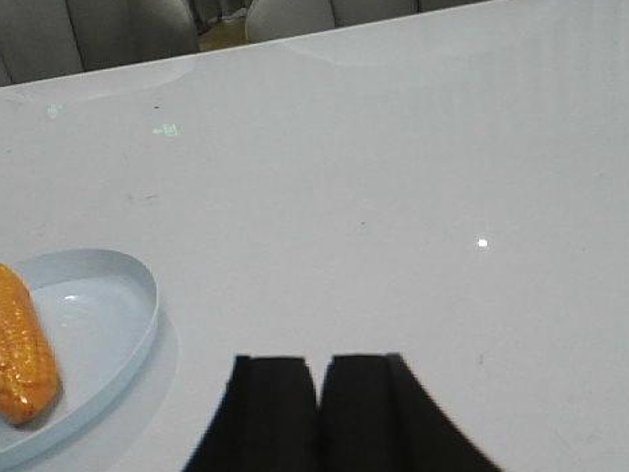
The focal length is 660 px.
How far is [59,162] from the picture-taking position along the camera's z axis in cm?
65.4

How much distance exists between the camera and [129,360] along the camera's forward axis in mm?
359

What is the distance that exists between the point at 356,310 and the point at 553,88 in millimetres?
312

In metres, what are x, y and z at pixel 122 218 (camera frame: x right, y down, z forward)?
(-0.155, -0.014, 0.532)

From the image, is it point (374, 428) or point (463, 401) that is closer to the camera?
point (374, 428)

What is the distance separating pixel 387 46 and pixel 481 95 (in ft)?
0.636

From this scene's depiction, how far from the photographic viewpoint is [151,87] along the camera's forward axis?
2.598ft

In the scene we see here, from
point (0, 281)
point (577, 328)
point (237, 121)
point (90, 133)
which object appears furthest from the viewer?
point (90, 133)

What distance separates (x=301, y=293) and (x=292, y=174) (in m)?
0.158

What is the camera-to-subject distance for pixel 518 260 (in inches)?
15.32

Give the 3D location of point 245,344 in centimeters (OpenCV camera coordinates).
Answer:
(-3.9, 6.2, 37.5)

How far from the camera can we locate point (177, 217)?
0.515 m

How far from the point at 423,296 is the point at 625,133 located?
22.3 centimetres

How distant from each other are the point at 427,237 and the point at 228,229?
0.489 feet

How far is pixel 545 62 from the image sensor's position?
2.034ft

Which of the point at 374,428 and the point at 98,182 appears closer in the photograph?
the point at 374,428

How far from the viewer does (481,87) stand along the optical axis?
0.602m

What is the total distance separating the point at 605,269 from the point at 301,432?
0.317 meters

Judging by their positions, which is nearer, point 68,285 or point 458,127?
point 68,285

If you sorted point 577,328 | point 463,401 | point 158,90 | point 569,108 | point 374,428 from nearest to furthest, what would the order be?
point 374,428, point 463,401, point 577,328, point 569,108, point 158,90

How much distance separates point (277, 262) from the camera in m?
0.436

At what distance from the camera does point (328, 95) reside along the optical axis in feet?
2.165

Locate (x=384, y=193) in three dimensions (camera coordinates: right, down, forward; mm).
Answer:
(51, -31, 481)
